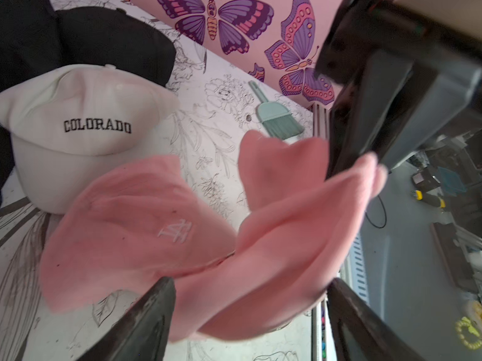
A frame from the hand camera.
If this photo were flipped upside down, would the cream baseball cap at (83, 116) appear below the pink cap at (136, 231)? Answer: Yes.
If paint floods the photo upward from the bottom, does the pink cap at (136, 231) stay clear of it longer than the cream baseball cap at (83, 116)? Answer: No.
